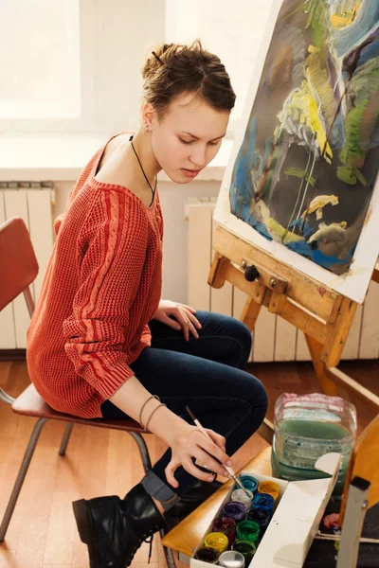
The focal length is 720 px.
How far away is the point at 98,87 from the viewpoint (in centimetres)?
263

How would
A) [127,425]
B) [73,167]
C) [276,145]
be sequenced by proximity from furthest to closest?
[73,167], [276,145], [127,425]

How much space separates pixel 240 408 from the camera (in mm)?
1570

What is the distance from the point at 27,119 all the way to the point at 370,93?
153 cm

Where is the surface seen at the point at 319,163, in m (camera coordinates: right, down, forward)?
(0.31, -0.29, 1.71)

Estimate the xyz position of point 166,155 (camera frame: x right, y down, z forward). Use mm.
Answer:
(-45, -246, 1388)

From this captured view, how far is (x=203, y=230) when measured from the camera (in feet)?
8.00

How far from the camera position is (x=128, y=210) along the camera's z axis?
1.34 m

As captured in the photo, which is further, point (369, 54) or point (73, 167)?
point (73, 167)

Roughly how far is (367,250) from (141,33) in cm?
138

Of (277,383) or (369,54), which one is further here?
(277,383)

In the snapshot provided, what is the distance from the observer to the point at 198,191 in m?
2.51

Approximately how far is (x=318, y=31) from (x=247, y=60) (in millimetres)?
945

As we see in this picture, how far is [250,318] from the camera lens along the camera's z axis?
2.10m

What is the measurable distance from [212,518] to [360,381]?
4.47 ft

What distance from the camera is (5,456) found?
216 centimetres

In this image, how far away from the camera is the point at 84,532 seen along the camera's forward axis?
1457 mm

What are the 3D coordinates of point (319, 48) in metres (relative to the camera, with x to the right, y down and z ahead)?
(0.31, -0.56, 1.73)

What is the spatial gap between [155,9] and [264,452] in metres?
1.59

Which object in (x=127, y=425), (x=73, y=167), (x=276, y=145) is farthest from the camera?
(x=73, y=167)

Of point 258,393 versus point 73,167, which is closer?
point 258,393

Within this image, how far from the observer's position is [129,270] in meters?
1.33

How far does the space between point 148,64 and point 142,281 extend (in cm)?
43
